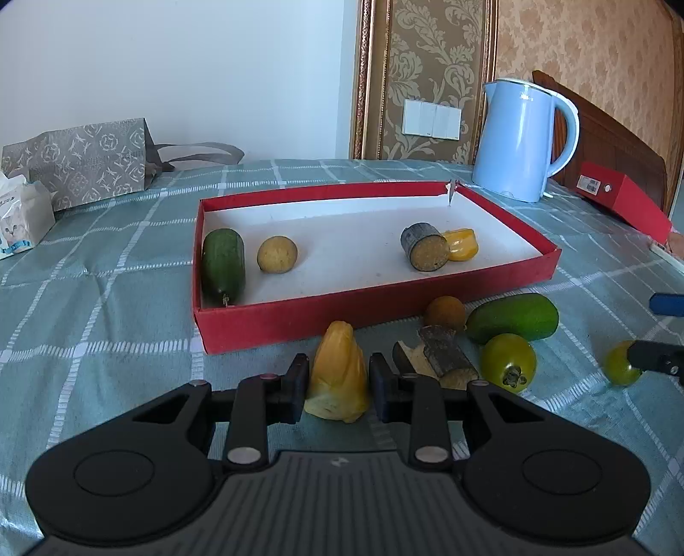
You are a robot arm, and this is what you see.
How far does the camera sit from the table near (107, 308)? 199 millimetres
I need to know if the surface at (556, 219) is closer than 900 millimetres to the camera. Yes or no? Yes
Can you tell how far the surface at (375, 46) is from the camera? 573 millimetres
